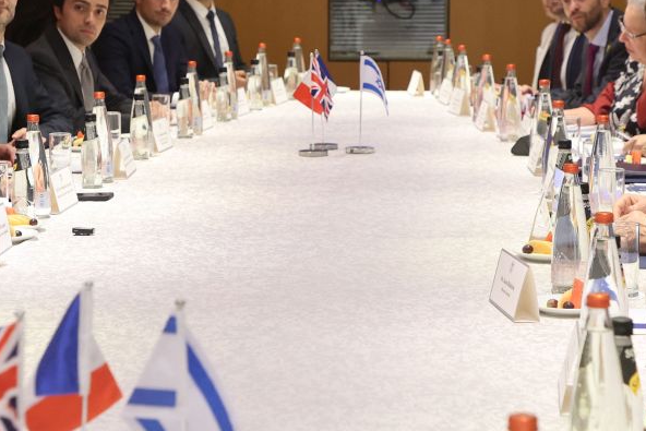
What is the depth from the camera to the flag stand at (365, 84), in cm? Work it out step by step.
Edges: (371, 57), (357, 154)
Real span parallel to the image plane ≈ 34.7 cm
Span in the image = √((371 − 357)² + (154 − 57)²) = 98 px
Focal length ≈ 1370 px
Distance = focal length × real span / span in the image = 1370 × 34.7 / 98 = 485.1 cm
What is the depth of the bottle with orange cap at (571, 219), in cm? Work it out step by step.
Edges: (570, 161), (563, 294)
Real span parallel to the image plane ≈ 26.2 cm
Span in the image = √((570 − 563)² + (294 − 161)²) = 133 px
Distance = focal length × real span / span in the image = 1370 × 26.2 / 133 = 269.9 cm
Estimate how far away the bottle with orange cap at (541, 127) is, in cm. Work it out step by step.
Edges: (547, 80), (533, 175)
Real span parallel to the image plane ≈ 31.0 cm
Span in the image = √((547 − 533)² + (175 − 80)²) = 96 px
Distance = focal length × real span / span in the image = 1370 × 31.0 / 96 = 442.4 cm
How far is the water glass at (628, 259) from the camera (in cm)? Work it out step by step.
Edges: (624, 221), (637, 296)
Real span parallel to the image plane ≈ 14.8 cm
Span in the image = √((637 − 624)² + (296 − 221)²) = 76 px
Distance = focal length × real span / span in the image = 1370 × 14.8 / 76 = 266.8 cm
